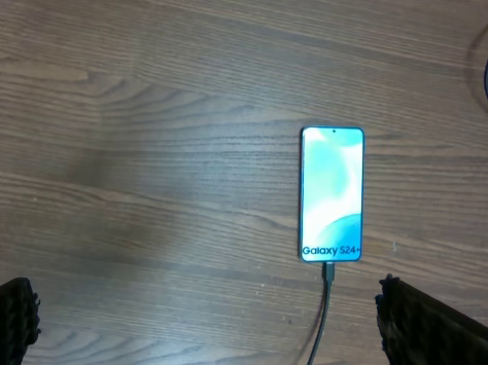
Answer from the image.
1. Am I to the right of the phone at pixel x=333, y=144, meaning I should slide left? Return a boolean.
false
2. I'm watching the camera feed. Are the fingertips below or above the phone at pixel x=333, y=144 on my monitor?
below
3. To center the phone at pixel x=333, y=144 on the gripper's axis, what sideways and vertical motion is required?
15.4 centimetres right, then 6.0 centimetres down
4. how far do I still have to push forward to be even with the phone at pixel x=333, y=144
approximately 29.5 centimetres
